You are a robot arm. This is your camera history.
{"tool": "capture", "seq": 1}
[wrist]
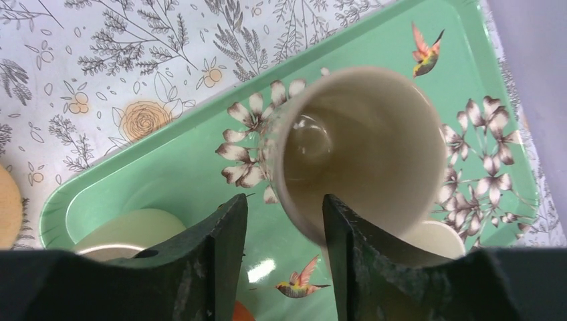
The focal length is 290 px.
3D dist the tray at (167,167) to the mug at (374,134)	0.172 meters
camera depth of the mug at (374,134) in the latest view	0.197 meters
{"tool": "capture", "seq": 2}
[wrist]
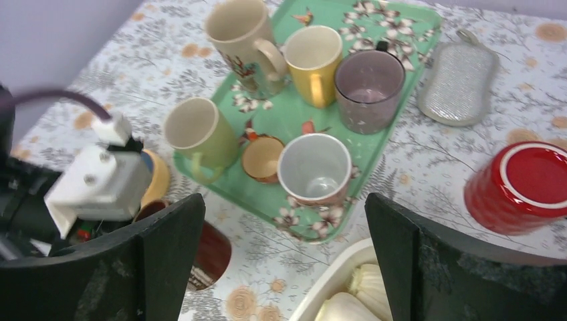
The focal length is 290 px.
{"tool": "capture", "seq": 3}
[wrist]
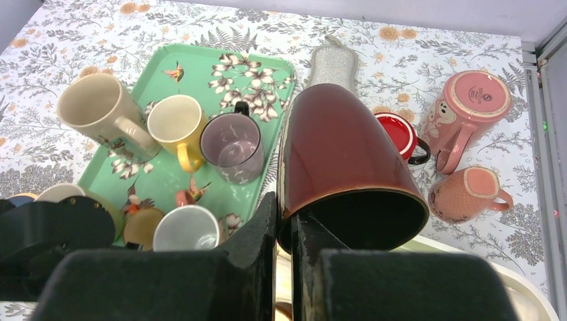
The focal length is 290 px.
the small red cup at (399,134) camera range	0.407 meters
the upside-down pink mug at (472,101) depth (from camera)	0.383 meters
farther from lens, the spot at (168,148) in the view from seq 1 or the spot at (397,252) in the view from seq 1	the spot at (168,148) in the view from seq 1
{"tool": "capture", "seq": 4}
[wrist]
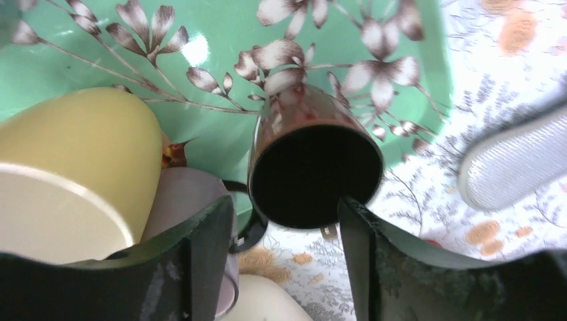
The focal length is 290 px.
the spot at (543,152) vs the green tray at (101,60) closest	the green tray at (101,60)
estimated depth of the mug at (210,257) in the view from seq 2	0.275 meters
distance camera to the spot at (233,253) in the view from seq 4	0.176 meters
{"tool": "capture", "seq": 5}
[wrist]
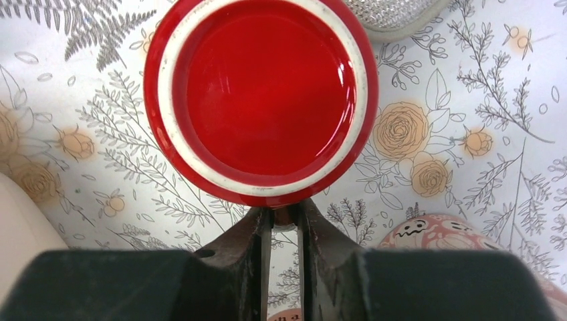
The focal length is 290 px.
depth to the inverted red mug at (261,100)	0.101 meters
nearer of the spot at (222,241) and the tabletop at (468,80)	the spot at (222,241)
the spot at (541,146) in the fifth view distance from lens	0.199 meters
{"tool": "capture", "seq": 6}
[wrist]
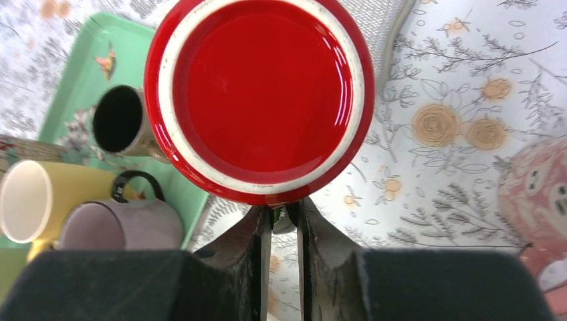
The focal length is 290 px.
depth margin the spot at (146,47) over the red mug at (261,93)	0.283 meters
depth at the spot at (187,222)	0.337 meters
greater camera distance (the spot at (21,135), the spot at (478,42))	the spot at (21,135)
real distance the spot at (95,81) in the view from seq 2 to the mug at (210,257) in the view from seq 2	0.583 meters
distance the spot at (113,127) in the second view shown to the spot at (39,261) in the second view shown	0.151 meters
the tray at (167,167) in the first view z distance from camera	0.249 meters
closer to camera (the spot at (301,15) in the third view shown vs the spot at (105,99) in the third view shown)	the spot at (105,99) in the third view shown
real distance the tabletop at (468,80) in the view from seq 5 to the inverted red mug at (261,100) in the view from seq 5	0.155 meters
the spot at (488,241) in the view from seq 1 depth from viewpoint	0.354 meters
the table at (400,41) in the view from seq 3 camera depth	0.585 meters
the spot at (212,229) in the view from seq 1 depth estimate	0.095 meters
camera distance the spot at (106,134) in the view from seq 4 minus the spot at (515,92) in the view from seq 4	-0.090 meters
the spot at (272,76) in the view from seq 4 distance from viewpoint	0.195 meters
